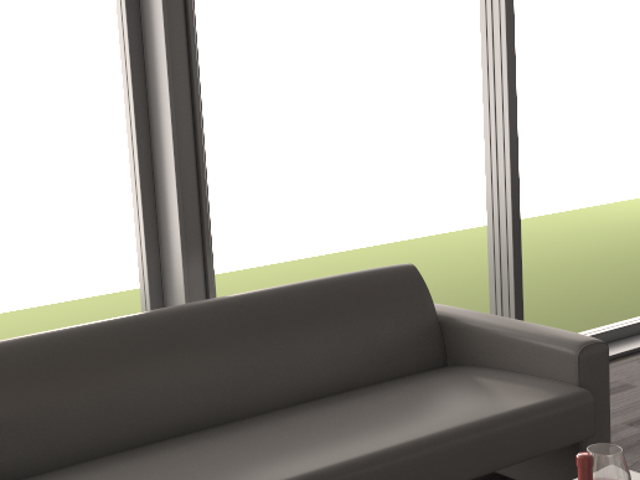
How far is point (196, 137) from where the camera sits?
373 cm

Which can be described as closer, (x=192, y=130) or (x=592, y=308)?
(x=192, y=130)

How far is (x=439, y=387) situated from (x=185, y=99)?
4.19 feet

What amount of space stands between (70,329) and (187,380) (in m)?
0.38

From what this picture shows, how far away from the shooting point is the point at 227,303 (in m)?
3.43

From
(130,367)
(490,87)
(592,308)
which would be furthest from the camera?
(592,308)

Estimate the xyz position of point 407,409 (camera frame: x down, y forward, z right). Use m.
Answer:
(0.49, 3.20, 0.25)

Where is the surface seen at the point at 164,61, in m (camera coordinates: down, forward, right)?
(-0.60, 3.64, -0.52)

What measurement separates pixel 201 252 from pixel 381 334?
2.24 ft

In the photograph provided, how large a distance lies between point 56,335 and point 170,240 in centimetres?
76

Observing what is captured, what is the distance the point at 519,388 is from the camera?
3351mm

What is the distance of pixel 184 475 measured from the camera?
9.09ft

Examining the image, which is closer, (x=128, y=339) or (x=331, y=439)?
(x=331, y=439)

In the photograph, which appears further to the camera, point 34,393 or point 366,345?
point 366,345

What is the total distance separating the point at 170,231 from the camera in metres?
3.77

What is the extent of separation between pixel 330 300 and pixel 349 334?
0.41ft

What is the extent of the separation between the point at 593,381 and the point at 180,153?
153 cm

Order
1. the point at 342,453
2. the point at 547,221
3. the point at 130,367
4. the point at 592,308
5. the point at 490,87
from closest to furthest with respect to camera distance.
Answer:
1. the point at 342,453
2. the point at 130,367
3. the point at 490,87
4. the point at 592,308
5. the point at 547,221

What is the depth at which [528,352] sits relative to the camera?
3.52 metres

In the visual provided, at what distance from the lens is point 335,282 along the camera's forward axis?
3.68 metres

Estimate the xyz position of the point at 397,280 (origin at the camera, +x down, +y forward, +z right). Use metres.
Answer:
(0.14, 3.80, 0.27)

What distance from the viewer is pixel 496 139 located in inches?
188

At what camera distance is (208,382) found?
3.29 metres
